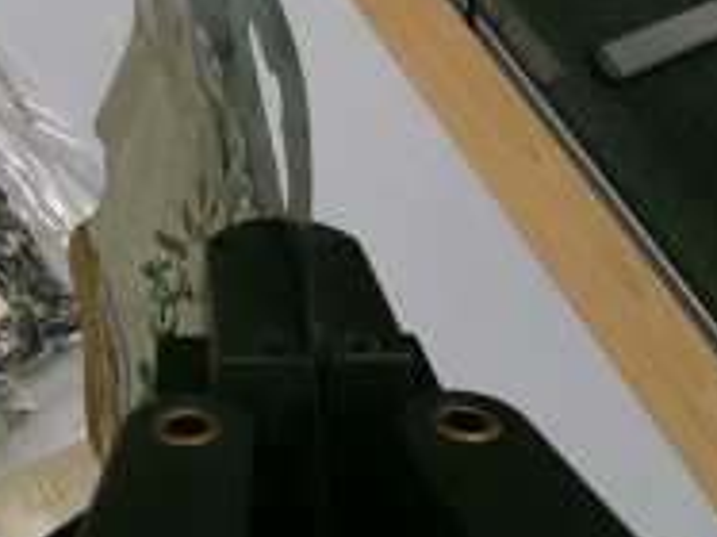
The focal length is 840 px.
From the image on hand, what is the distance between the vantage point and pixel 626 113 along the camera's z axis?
4.947 feet

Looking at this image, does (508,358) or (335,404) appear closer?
(335,404)

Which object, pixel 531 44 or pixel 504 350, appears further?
pixel 531 44

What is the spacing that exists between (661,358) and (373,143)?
0.183 meters

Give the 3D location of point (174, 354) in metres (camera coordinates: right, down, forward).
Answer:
(-0.020, 0.009, 0.089)

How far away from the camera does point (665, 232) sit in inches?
56.74

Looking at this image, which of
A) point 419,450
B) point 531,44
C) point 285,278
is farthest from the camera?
point 531,44

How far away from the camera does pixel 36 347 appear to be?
31.0 centimetres

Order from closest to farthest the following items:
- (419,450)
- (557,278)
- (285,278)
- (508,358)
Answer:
(419,450), (285,278), (508,358), (557,278)

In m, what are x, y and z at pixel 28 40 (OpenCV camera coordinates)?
(-0.155, -0.108, 0.371)

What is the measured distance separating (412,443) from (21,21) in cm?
36.8

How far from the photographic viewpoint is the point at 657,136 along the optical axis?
1.513 meters

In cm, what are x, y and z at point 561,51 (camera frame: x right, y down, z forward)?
(34.2, -37.6, 150.9)

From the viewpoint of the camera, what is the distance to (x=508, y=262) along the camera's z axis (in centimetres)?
43.1

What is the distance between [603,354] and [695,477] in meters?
0.072

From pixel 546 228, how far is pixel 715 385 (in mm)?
117

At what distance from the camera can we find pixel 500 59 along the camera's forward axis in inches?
57.09

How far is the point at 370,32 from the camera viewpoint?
0.450 m

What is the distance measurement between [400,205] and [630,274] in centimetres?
14.0

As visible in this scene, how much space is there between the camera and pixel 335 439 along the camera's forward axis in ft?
0.263

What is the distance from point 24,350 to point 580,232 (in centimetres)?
29.9

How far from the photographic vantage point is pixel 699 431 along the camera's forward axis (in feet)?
1.483

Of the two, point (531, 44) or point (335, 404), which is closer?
point (335, 404)
